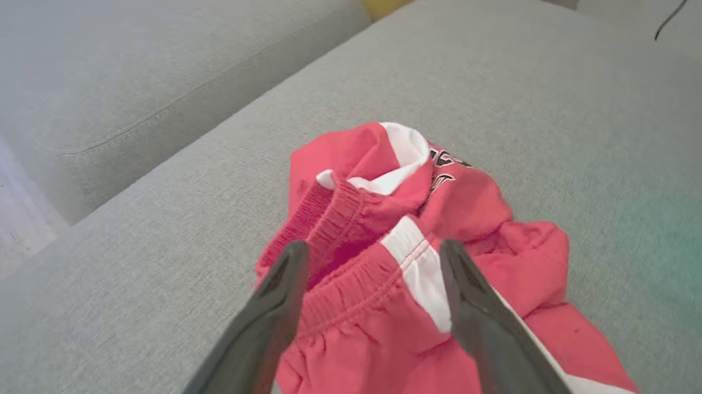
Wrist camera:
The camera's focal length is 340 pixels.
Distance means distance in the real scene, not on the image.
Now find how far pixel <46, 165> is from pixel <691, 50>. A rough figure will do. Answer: 1213 millimetres
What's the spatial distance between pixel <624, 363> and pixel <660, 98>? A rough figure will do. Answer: 304 millimetres
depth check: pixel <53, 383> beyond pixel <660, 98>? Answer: No
